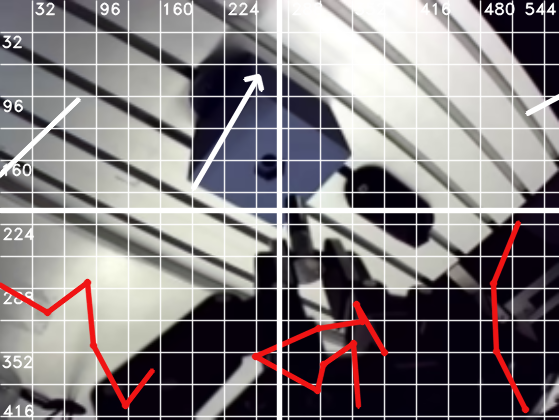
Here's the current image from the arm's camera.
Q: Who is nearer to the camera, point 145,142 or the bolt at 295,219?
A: The bolt at 295,219.
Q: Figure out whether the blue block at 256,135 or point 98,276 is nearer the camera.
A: The blue block at 256,135.
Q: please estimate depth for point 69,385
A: 536mm.
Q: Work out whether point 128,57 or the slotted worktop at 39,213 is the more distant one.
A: The slotted worktop at 39,213.
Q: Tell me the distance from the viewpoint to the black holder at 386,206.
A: 358mm.
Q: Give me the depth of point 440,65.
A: 303mm.
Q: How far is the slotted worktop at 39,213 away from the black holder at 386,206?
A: 305mm.
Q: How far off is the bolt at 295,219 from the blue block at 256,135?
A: 77mm.
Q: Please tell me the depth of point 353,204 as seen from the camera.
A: 365mm.
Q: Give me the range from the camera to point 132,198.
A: 355mm.
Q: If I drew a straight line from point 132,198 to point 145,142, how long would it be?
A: 59mm.
